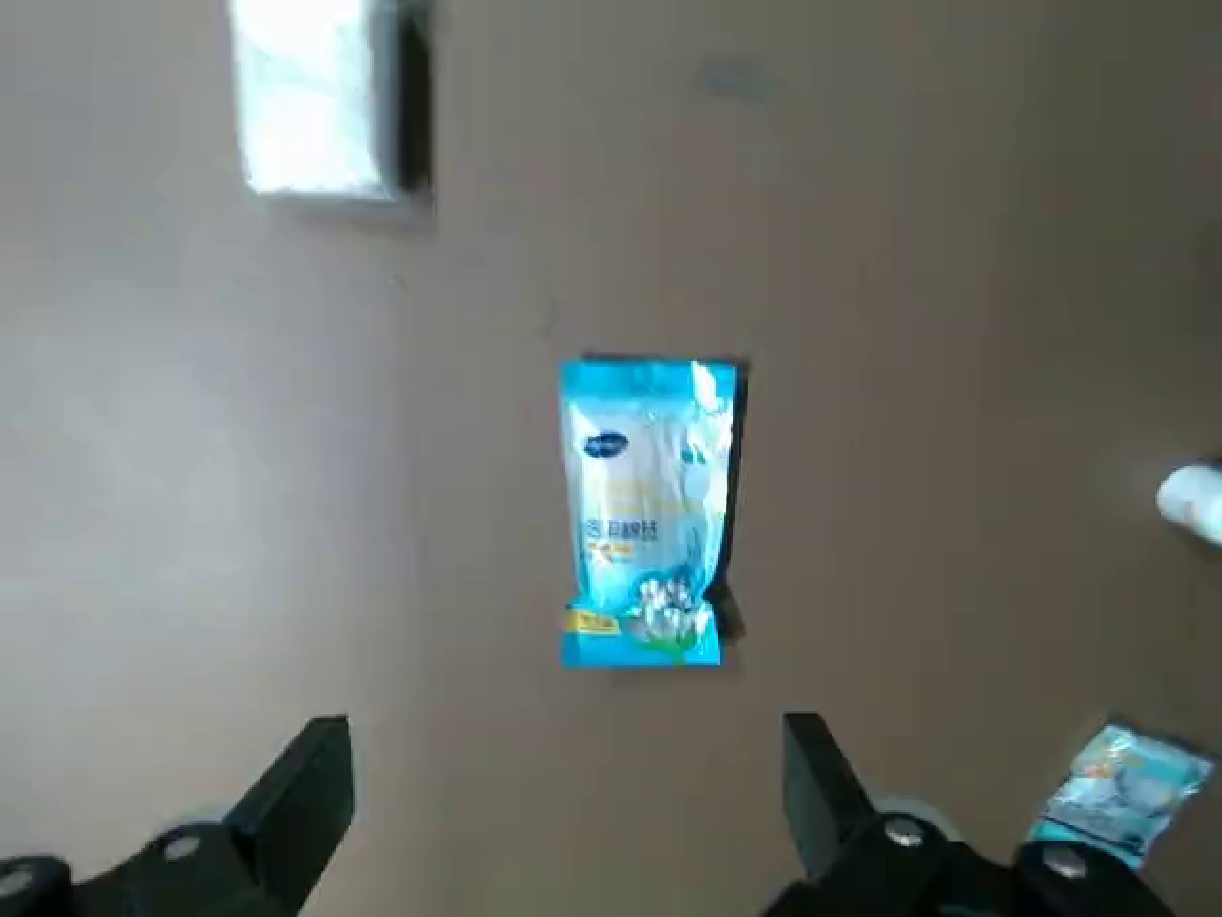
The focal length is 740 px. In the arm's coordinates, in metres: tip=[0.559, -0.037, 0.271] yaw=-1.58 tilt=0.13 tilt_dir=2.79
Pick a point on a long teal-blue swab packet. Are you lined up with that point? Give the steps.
Long teal-blue swab packet: pixel (646, 425)
Going straight down, the gripper lands at: (619, 451)
Offset right in the picture ≈ 0.015 m
Offset up in the picture ≈ 0.014 m
Picture right, in the arm's axes = (cos(yaw), sin(yaw)) = (cos(-1.58), sin(-1.58)) = (-0.009, -1.000)
Picture up, in the arm's axes = (-sin(yaw), cos(yaw)) = (1.000, -0.009)
Move = offset right × picture right + offset up × picture up = 0.015 × (-0.009, -1.000) + 0.014 × (1.000, -0.009) = (0.014, -0.015) m
Target = tip + move = (0.559, -0.037) + (0.014, -0.015) = (0.573, -0.052) m
Distance to move = √(0.014² + (-0.015)²) = 0.021 m
Lined up (within 0.02 m)? 0.021 ≥ 0.02, so no
